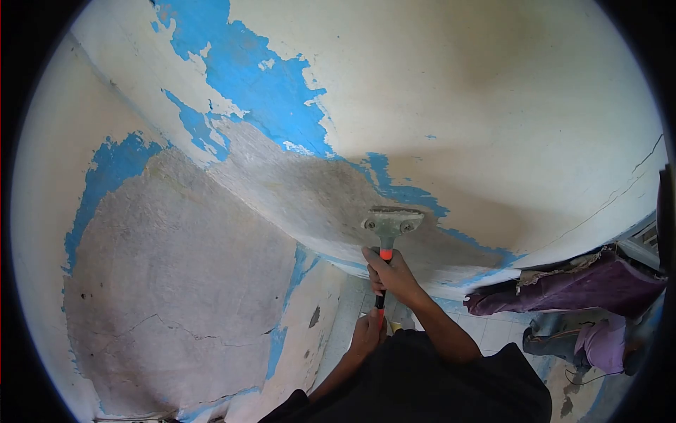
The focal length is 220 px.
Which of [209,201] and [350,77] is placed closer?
[350,77]

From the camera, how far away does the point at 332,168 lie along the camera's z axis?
28.7 cm

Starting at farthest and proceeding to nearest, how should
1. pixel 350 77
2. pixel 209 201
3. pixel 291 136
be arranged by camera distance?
1. pixel 209 201
2. pixel 291 136
3. pixel 350 77

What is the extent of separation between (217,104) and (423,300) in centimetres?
42.7

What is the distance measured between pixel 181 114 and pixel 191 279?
17.22 inches

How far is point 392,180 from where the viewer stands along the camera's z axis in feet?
0.880

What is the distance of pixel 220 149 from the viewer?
32.7 cm

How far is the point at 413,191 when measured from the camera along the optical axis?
0.275m

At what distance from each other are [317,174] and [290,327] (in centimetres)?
105.9

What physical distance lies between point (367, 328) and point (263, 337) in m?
0.662

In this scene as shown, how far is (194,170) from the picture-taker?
431 millimetres

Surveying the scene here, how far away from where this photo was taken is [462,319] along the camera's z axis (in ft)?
5.037

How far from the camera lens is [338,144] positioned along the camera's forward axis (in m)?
0.232

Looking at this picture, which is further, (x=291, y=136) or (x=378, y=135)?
(x=291, y=136)

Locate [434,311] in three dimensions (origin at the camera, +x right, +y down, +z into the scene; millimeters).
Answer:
(166, 167, 344)

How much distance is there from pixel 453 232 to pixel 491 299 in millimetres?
524

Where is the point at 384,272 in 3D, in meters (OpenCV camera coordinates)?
(0.069, 0.087, 0.347)

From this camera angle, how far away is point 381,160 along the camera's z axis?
0.770 feet

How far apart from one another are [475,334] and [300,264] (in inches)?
67.96

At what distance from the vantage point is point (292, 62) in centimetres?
13.7

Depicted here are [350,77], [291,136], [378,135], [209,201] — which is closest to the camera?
[350,77]

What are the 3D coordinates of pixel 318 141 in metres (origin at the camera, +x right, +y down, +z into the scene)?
(-0.028, -0.089, 0.236)
